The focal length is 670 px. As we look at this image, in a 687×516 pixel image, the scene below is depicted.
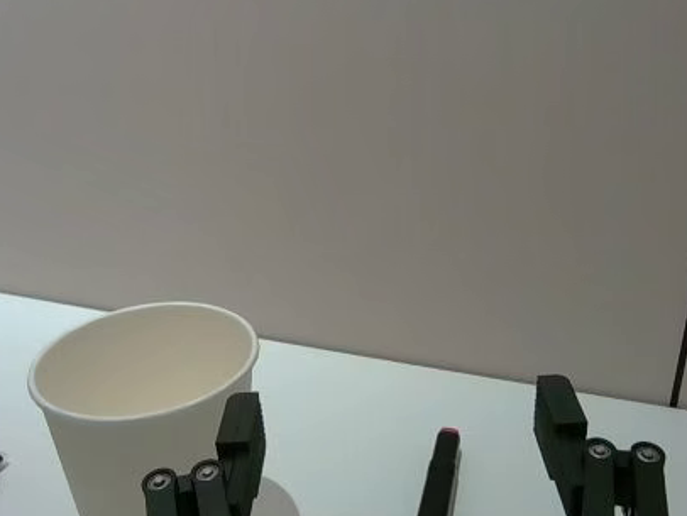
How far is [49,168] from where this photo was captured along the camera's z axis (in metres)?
0.51

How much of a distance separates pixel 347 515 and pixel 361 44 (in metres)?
0.26

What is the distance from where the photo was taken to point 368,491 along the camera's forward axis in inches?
14.58

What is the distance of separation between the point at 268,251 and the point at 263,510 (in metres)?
0.18

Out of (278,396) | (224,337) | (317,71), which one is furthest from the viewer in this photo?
(278,396)

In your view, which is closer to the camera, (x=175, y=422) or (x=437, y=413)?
(x=175, y=422)

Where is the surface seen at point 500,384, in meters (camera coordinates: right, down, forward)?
(0.106, 0.085, 0.450)

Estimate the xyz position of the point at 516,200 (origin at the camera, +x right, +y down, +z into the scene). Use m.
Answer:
(0.106, -0.035, 0.400)

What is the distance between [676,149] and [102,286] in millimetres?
428

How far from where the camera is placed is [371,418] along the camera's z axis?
42.3 cm

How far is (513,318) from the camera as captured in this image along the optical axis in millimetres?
435

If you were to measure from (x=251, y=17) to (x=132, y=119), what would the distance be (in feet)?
0.40

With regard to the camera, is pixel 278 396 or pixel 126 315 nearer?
pixel 126 315

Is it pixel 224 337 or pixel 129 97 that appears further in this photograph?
pixel 129 97

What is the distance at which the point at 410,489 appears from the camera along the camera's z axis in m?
0.37

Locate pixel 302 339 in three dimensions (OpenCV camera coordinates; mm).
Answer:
(-30, 59, 500)

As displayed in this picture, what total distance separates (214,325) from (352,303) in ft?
0.57

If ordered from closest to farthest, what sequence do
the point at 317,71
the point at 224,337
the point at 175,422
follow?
the point at 175,422, the point at 224,337, the point at 317,71

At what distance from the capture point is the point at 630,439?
39.7cm

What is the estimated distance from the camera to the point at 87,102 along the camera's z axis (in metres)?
0.48

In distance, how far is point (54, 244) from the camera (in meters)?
0.54

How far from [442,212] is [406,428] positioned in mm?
135

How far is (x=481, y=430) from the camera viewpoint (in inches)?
16.14
